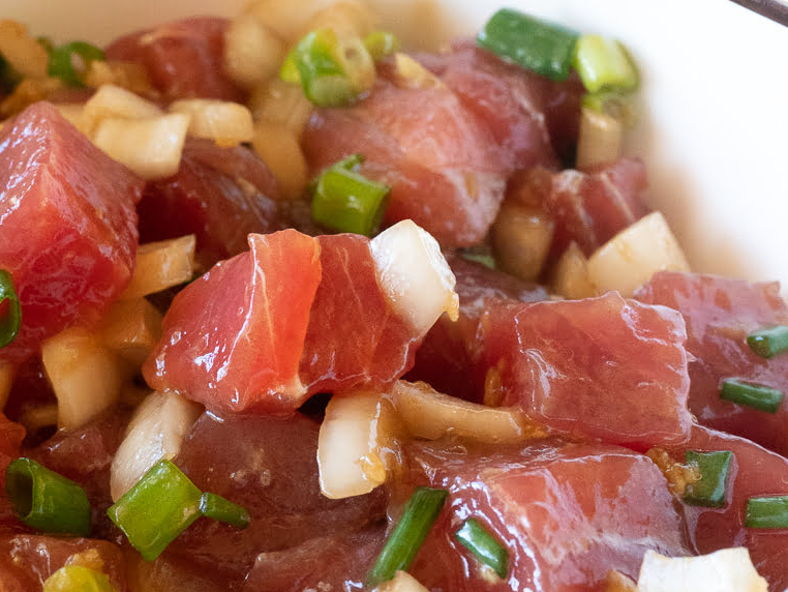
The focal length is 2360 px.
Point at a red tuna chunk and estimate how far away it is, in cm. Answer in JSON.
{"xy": [541, 530], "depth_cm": 24.2}
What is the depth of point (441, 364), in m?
0.276
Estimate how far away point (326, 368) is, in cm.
25.7
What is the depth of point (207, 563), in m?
0.259
